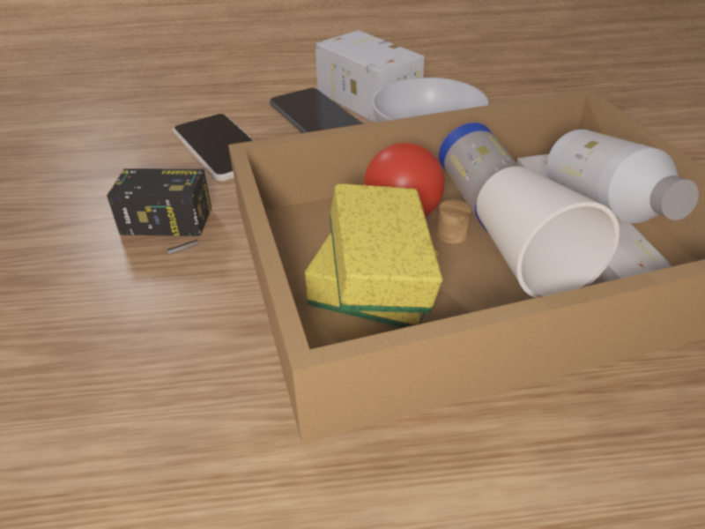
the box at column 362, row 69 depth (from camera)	0.763 metres.
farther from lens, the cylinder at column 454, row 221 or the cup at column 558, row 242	The cylinder.
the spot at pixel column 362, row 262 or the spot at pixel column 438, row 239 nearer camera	The spot at pixel column 362, row 262.
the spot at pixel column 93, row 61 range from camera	0.977 metres.
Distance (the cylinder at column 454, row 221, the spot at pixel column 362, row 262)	0.164 metres.
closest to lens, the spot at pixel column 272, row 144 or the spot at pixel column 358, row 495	The spot at pixel column 358, row 495.
